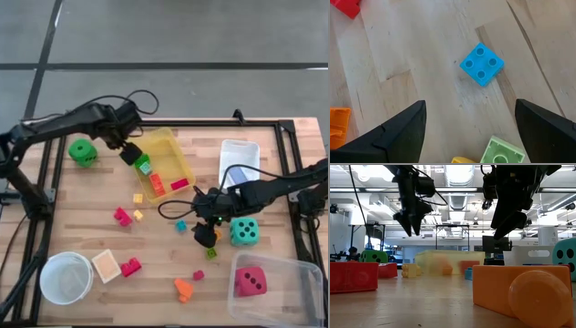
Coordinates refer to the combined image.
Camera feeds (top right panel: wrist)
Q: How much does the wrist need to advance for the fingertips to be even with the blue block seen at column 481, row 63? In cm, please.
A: I'd say 8.2 centimetres.
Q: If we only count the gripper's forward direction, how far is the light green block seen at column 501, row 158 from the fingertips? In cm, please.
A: About 3.8 centimetres.
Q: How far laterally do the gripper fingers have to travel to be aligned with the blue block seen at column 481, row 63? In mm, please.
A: Probably 13 millimetres to the right.
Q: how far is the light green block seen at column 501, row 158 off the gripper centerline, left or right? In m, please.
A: I'd say 0.029 metres to the right.
